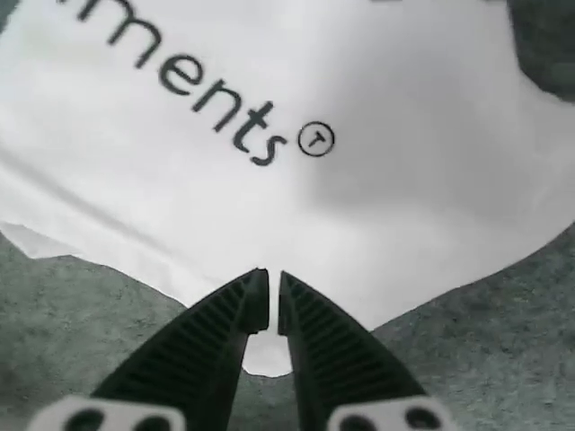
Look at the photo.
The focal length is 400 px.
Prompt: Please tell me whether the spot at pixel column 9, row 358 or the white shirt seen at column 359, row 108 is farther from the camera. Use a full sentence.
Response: Between the spot at pixel column 9, row 358 and the white shirt seen at column 359, row 108, the greater distance from the camera belongs to the spot at pixel column 9, row 358.

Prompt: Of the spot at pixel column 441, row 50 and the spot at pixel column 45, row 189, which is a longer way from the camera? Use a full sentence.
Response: Between the spot at pixel column 441, row 50 and the spot at pixel column 45, row 189, the object deeper in the scene is the spot at pixel column 45, row 189.

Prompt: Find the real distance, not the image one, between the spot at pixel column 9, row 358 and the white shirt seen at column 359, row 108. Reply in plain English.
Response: Straight-line distance, the spot at pixel column 9, row 358 to the white shirt seen at column 359, row 108: 23.7 centimetres.

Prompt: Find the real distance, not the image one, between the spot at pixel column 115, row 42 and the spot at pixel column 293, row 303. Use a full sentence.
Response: Taking depth into account, the spot at pixel column 115, row 42 and the spot at pixel column 293, row 303 are 10.1 centimetres apart.

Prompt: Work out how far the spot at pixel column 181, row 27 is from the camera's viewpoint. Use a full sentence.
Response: The depth of the spot at pixel column 181, row 27 is 12.9 centimetres.

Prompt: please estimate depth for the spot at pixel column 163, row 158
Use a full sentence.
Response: The estimated depth of the spot at pixel column 163, row 158 from the camera is 15.5 centimetres.

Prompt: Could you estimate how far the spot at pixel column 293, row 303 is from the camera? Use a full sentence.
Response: The distance from the camera to the spot at pixel column 293, row 303 is 11.5 centimetres.

